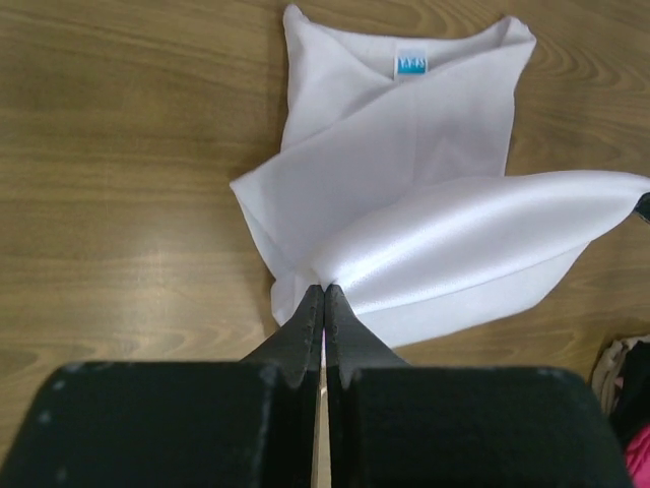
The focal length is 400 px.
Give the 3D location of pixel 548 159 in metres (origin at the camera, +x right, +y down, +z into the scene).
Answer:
(0.199, -0.080, 0.356)

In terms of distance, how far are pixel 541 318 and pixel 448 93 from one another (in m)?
0.28

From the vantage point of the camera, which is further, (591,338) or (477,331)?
(591,338)

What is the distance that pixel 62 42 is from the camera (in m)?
0.18

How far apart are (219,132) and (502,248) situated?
0.16m

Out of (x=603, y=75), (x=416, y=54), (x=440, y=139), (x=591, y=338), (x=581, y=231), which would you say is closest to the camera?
(x=581, y=231)

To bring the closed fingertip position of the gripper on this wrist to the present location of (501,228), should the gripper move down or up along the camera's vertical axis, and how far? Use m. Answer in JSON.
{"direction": "up", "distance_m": 0.027}

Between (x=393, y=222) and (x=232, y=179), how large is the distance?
0.12 metres

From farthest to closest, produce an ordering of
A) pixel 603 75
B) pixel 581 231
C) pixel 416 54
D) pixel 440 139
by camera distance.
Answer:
pixel 603 75 → pixel 440 139 → pixel 416 54 → pixel 581 231

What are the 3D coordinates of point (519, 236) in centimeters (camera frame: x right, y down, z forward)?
(9.6, -0.5, 19.8)

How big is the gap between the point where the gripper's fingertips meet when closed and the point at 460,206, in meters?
0.07

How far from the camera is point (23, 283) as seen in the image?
0.20 m

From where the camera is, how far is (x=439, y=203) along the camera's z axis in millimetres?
173

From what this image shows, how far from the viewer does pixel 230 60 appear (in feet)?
0.71

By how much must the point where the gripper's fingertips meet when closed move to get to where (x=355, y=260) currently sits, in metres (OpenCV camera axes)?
(0.012, -0.013, 0.002)

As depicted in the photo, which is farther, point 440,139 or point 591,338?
point 591,338

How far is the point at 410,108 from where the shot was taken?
270 millimetres

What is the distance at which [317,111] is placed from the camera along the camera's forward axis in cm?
24.5

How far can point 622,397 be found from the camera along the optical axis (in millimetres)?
499

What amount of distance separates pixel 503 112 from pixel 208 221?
9.25 inches

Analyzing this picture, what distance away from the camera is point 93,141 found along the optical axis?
0.653ft

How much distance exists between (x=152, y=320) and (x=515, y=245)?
209 millimetres

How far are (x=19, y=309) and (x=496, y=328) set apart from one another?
15.13 inches

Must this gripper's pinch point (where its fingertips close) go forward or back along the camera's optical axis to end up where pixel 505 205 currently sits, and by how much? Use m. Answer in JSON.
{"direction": "forward", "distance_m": 0.039}

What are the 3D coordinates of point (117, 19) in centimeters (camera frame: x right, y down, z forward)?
(-10.1, -10.9, 18.9)

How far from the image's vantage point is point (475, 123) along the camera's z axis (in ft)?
0.98
